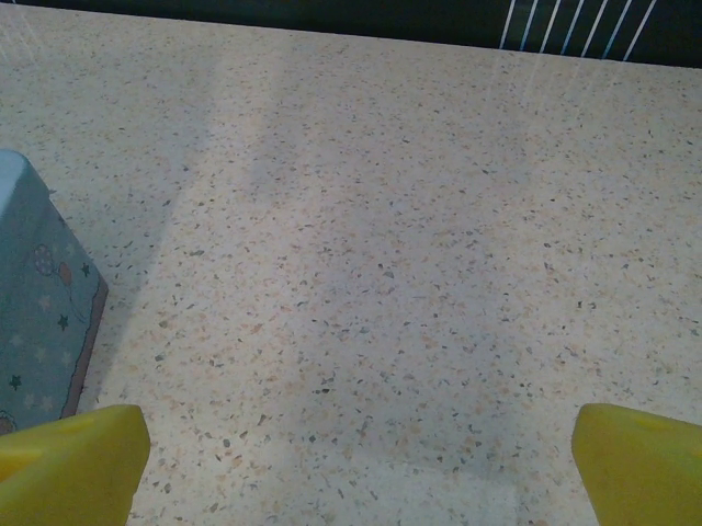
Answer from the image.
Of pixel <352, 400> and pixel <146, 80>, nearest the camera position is pixel <352, 400>.
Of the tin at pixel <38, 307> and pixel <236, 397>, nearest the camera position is the tin at pixel <38, 307>.
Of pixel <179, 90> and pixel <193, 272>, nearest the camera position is pixel <193, 272>.
